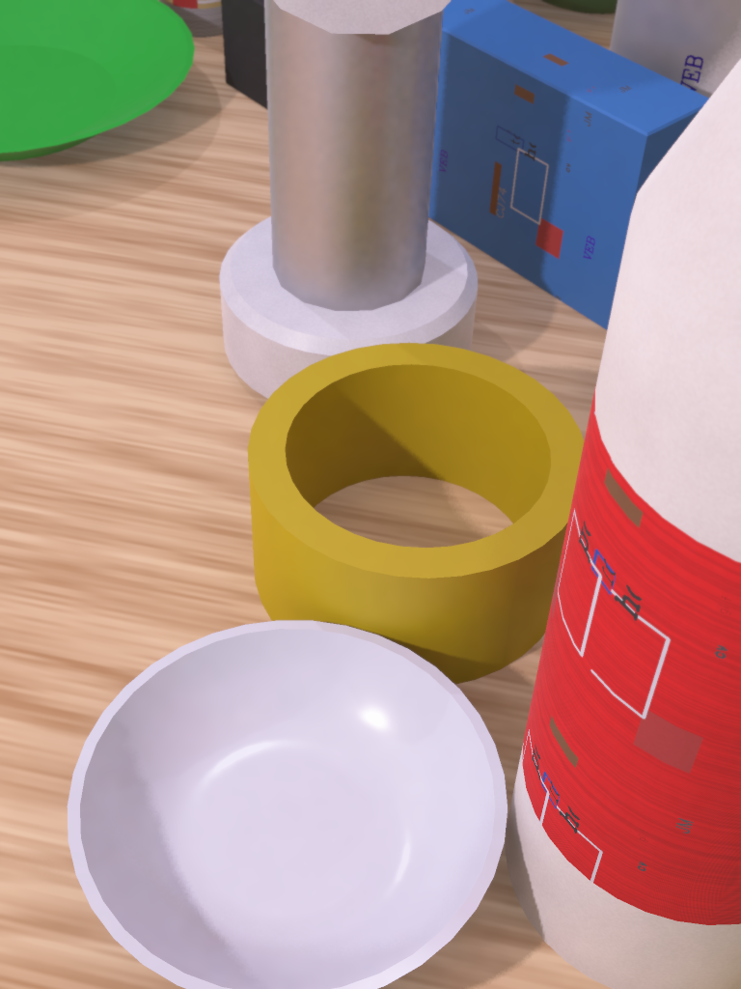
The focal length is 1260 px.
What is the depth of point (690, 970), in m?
0.29
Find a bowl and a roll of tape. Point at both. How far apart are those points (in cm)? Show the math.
Bowl: at (287, 810), depth ≈ 32.8 cm
Roll of tape: at (425, 436), depth ≈ 40.8 cm
Gap in the image plane ≈ 10.8 cm
Depth gap = 40.8 - 32.8 = 8.0 cm
Total distance = √(gap in the image plane² + depth gap²) = √(10.8² + 8.0²) = 13.4 cm
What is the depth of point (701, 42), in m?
0.45
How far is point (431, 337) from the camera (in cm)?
42.4
